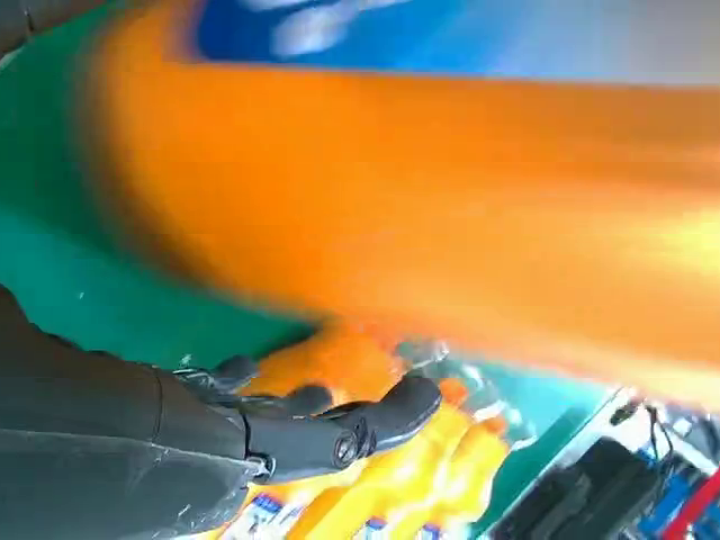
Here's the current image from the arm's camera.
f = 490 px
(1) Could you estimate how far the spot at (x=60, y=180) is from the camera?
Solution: 0.16 m
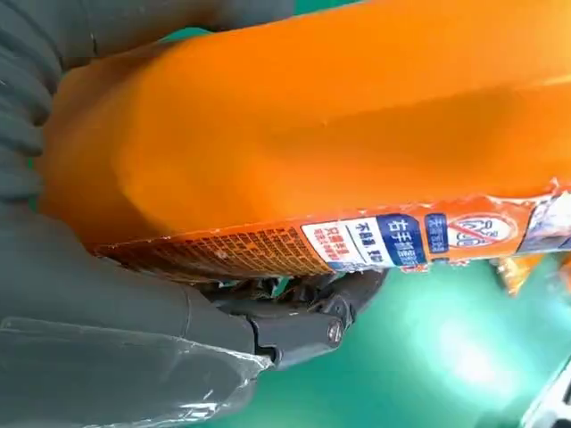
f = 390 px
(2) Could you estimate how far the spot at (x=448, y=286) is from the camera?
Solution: 0.38 m
